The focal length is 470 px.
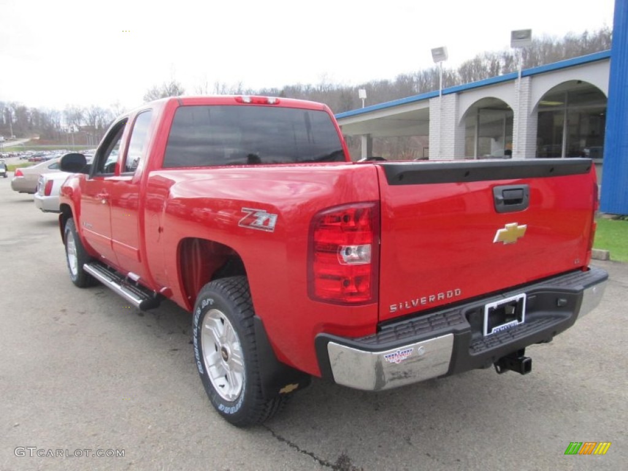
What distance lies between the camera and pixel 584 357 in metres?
3.75

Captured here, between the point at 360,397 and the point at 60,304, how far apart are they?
3958 millimetres

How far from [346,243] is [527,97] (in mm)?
12843

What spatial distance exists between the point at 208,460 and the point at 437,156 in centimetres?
1494

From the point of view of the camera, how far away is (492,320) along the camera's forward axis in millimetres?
2545

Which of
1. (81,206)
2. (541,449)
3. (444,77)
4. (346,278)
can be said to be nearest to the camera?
(346,278)

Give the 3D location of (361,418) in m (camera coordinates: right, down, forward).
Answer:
(0.30, 1.15, 2.97)

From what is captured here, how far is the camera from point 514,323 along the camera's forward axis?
2.64 m

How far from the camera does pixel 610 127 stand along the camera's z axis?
9625 mm

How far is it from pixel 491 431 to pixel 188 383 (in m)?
2.08

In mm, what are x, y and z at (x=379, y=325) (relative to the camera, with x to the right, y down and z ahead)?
(302, 412, 2168)

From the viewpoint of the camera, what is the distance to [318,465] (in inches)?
99.0

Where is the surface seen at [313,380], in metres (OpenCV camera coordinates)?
(-0.01, 1.08, 3.51)

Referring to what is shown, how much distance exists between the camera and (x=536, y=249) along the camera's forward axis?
8.89 ft

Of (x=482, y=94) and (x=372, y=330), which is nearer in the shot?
(x=372, y=330)

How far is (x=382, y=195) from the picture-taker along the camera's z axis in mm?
2068

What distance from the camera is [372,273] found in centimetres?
208

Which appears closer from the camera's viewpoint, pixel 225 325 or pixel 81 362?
pixel 225 325

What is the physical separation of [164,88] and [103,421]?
153 ft

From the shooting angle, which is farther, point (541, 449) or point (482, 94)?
point (482, 94)

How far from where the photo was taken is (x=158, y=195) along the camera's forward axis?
134 inches

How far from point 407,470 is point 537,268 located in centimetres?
136

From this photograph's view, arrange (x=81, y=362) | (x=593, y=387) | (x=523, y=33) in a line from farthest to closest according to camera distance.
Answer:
(x=523, y=33), (x=81, y=362), (x=593, y=387)
